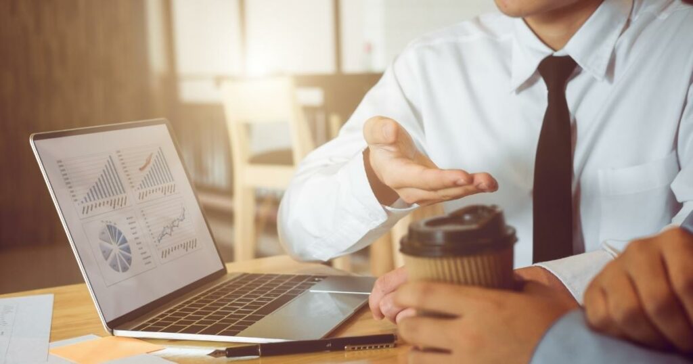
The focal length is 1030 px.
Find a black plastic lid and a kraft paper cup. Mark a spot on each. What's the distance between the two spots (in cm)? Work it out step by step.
Black plastic lid: pixel (459, 233), depth ≈ 68.4 cm
Kraft paper cup: pixel (462, 248), depth ≈ 68.9 cm
Gap in the image plane ≈ 1.0 cm
Depth gap = 68.9 - 68.4 = 0.5 cm
Distance = √(gap in the image plane² + depth gap²) = √(1.0² + 0.5²) = 1.1 cm
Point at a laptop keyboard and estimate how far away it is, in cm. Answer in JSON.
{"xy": [231, 305], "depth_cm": 107.0}
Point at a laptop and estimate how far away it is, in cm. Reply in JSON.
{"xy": [172, 247], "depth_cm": 113.9}
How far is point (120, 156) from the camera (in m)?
1.125
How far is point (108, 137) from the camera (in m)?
1.123
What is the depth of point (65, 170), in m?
1.057
